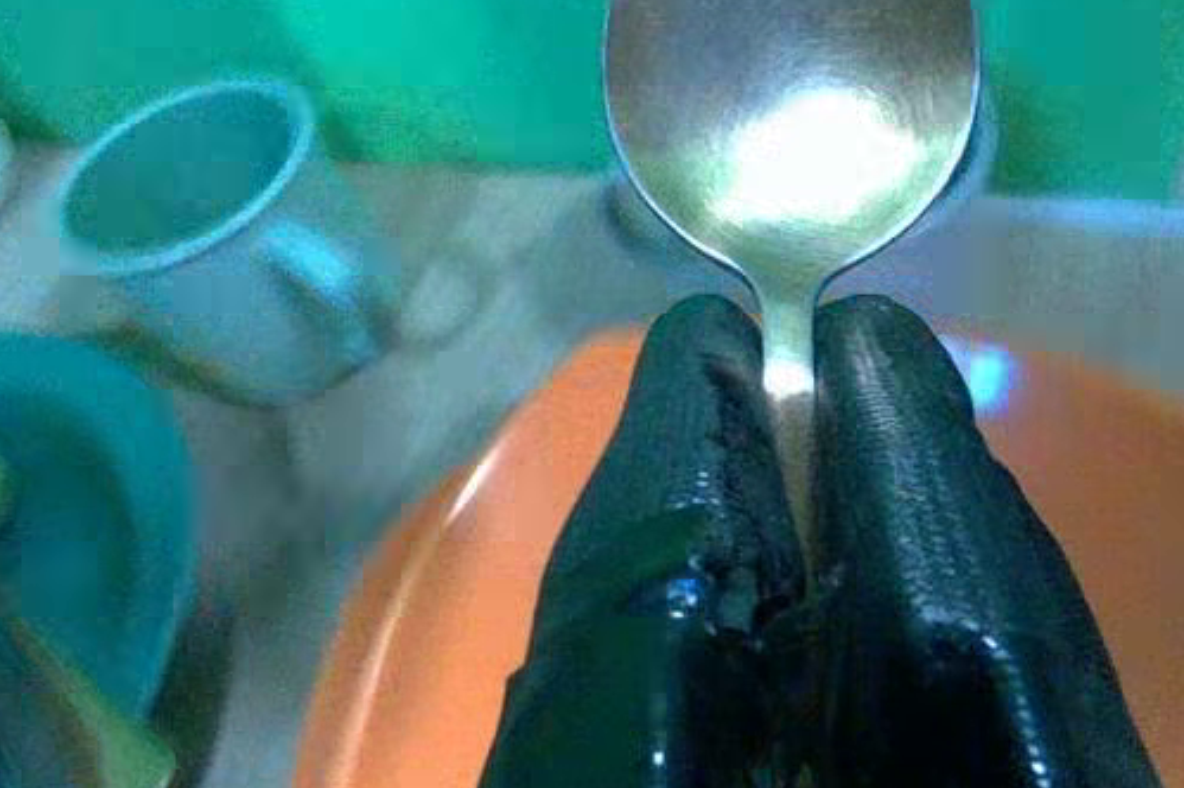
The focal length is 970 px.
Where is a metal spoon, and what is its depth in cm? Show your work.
Position in the image: (791, 62)
Endpoints: (645, 204), (976, 32)
Span in the image = √((976 − 645)² + (204 − 32)²) = 373 px
Real span ≈ 4.4 cm
Distance = focal length × real span / span in the image = 970 × 4.4 / 373 = 11.4 cm
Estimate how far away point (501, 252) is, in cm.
34.4
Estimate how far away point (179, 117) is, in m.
0.305
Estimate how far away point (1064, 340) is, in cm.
27.8
